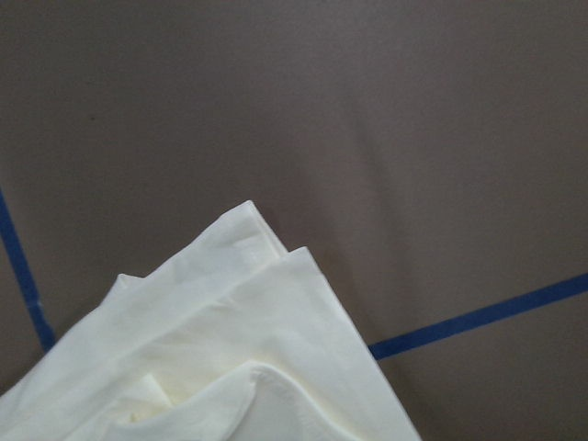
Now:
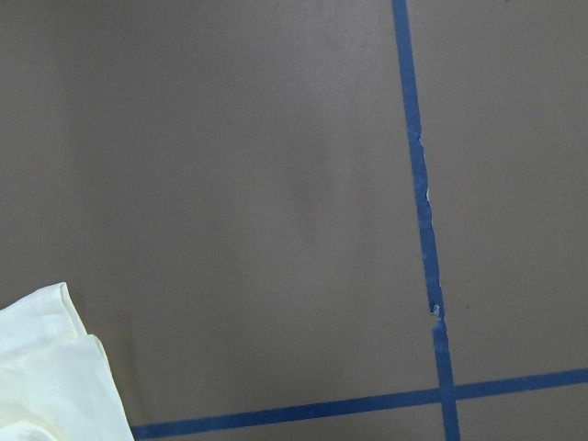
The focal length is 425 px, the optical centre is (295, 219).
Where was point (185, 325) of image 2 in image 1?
[401, 218]
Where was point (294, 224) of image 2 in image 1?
[506, 69]
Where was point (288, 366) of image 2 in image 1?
[535, 238]
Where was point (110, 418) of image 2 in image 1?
[344, 338]
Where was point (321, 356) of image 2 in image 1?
[572, 218]
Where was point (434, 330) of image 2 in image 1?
out of view
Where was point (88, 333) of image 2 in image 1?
[290, 250]
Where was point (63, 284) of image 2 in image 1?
[250, 202]
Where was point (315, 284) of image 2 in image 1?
[548, 134]
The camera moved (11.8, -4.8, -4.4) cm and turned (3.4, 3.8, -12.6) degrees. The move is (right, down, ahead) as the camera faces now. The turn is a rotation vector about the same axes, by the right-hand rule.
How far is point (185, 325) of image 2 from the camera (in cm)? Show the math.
Same point in image 1: (401, 218)
Lens distortion: small
With the camera's turn undone = (401, 218) rotated by (-3.4, -3.8, 12.6) degrees = (367, 263)
Shift in x = 367 − 185 = 182 px
Pixels from centre = 367 − 295 = 72 px
Depth = (focal length × move right − pixels from centre × move ahead) / shift = (425 × 11.8 − 72 × (-4.4)) / 182 = (5015 − (-316.8)) / 182 = 5331.8 / 182 = 29.3 cm
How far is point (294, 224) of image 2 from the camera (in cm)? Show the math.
Same point in image 1: (506, 69)
Lens distortion: small
With the camera's turn undone = (506, 69) rotated by (-3.4, -3.8, 12.6) degrees = (493, 145)
Shift in x = 493 − 294 = 199 px
Pixels from centre = 493 − 295 = 198 px
Depth = (focal length × move right − pixels from centre × move ahead) / shift = (425 × 11.8 − 198 × (-4.4)) / 199 = (5015 − (-871.2)) / 199 = 5886.2 / 199 = 29.6 cm
